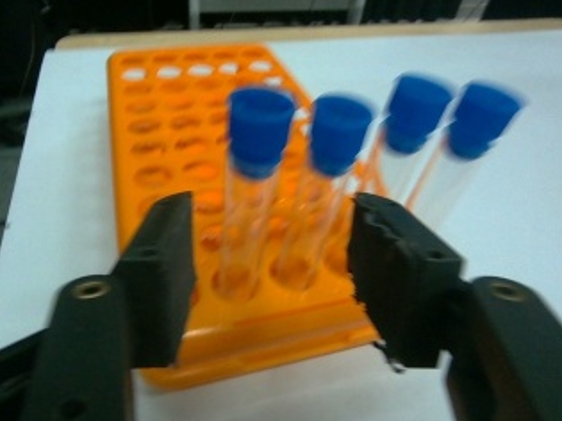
**wondering how long the blue cap @ (343, 116) is
Answer in cm. Leave out the unit.**
2.1

**Where along the depth axis is the blue cap @ (343, 116), counting from the camera? Answer in cm. Leave out the unit.**
10.0

**To pick up the blue cap @ (343, 116), how wide is it across? Answer in cm. Leave out the unit.**
1.4

**Looking at this photo, what's the depth of the orange plastic rack? Answer in cm. Leave out the unit.**
25.3

